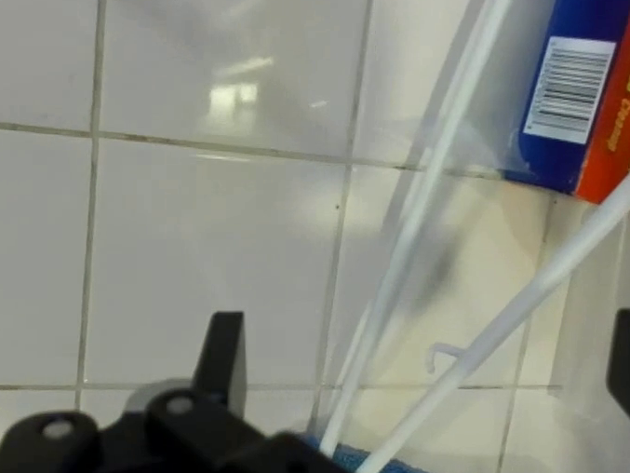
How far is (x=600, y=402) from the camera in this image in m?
0.39

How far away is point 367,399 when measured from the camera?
345 mm

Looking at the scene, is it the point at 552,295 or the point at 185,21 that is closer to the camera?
the point at 185,21

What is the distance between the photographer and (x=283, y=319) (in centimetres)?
32.2

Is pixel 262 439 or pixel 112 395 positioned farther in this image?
pixel 112 395

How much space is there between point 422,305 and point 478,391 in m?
0.06

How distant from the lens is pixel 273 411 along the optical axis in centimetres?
33.2

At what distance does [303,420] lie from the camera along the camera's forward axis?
33.8cm

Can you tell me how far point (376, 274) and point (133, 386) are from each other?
12.5 cm

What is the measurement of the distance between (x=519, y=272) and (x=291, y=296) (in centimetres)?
12.1

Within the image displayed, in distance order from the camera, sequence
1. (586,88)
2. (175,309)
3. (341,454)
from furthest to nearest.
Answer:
(341,454) > (175,309) > (586,88)

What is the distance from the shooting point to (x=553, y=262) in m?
0.35

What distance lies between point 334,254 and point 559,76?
0.406ft

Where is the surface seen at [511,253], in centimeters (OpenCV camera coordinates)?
(10.0, 0.9, 34.8)

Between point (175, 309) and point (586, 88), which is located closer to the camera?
point (586, 88)

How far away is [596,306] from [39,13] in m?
0.30

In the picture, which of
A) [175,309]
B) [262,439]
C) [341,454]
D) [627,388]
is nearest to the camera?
[262,439]

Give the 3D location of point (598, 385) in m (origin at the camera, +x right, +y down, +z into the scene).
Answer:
(0.158, 0.084, 0.382)

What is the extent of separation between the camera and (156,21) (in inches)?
10.91

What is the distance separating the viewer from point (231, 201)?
0.30 metres

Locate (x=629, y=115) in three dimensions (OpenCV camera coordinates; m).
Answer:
(0.128, -0.049, 0.280)

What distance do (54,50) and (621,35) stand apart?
0.731 feet

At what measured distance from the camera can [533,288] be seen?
353 millimetres
